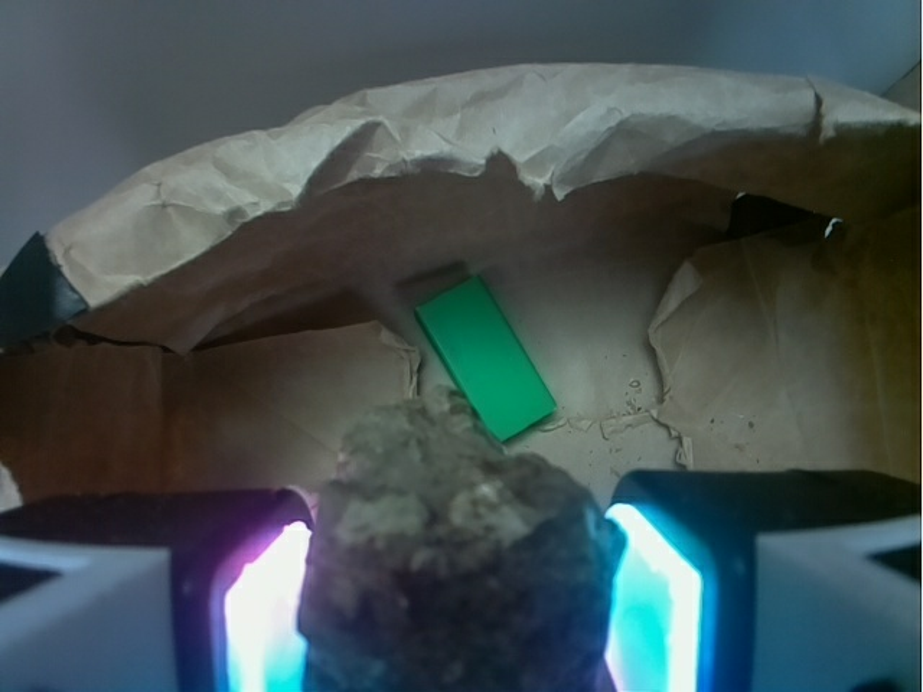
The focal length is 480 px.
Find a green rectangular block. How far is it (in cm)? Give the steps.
Pixel: (485, 358)
Endpoints: (449, 374), (516, 335)
Apparent size = sqrt((516 - 449)^2 + (374 - 335)^2) = 78 px
Real size: about 3.1 cm
Depth = focal length * real size / apparent size = 480 * 3.1 / 78 = 19.1 cm
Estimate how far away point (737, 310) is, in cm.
19.9
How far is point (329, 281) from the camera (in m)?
0.203
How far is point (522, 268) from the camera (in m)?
0.206
